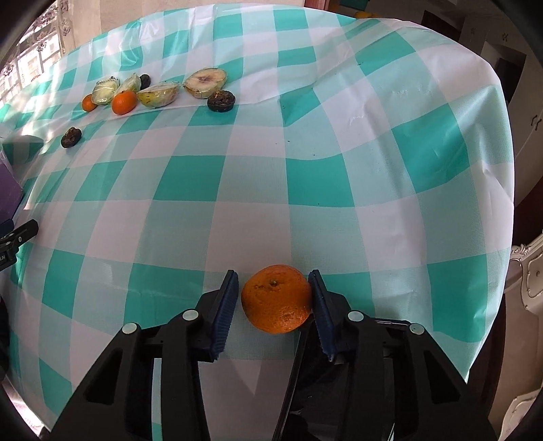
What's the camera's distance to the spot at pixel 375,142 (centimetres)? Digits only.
15.3
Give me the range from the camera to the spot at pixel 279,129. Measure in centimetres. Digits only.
21.7
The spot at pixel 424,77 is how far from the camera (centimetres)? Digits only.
10.0
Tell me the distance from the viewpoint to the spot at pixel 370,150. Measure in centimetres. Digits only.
15.9
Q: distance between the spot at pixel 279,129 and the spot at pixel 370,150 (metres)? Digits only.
0.105
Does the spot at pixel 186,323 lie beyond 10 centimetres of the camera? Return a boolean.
False
